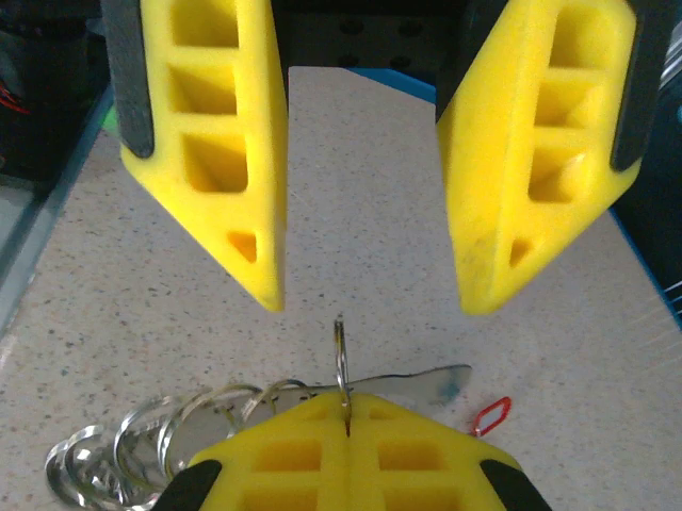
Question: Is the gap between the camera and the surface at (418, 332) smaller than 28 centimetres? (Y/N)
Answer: N

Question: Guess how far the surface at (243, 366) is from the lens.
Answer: Around 27.5 centimetres

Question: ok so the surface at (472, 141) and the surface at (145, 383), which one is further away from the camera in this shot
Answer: The surface at (145, 383)

